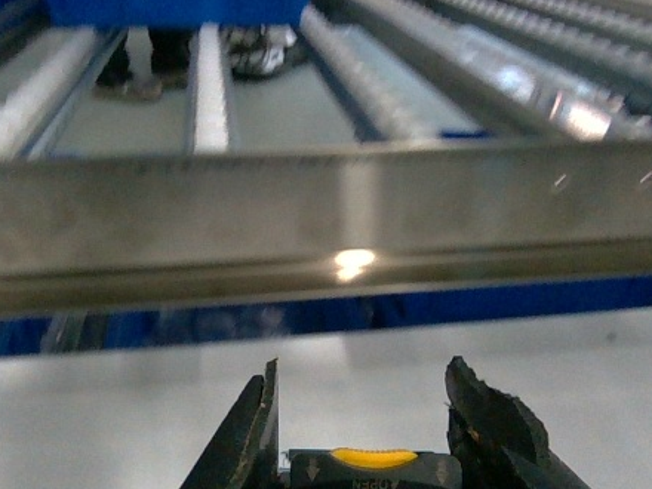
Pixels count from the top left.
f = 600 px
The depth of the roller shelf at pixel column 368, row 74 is 587 millimetres.
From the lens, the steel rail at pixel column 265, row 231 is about 336 millimetres away.
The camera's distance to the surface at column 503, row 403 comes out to 83 millimetres.
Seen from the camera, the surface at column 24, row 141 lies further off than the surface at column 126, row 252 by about 102 millimetres.
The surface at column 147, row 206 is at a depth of 315 millimetres.
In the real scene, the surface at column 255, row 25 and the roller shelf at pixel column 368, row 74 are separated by 266 millimetres, point to point.
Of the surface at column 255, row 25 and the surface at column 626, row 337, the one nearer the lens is the surface at column 626, row 337.
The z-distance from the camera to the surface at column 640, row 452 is 395 millimetres.
